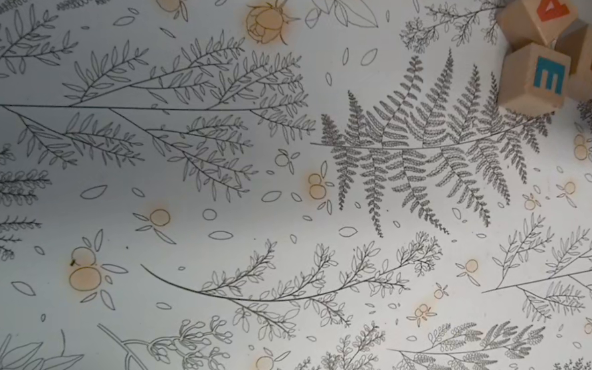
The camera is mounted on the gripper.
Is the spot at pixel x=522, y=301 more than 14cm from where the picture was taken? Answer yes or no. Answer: yes
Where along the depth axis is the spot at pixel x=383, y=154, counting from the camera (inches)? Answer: 10.4in
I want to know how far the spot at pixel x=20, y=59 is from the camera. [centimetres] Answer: 24.6cm
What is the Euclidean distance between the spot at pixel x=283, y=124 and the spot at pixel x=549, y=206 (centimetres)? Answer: 18.0cm
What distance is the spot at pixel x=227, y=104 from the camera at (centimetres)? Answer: 25.5cm
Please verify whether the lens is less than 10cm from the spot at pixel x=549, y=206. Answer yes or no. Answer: no
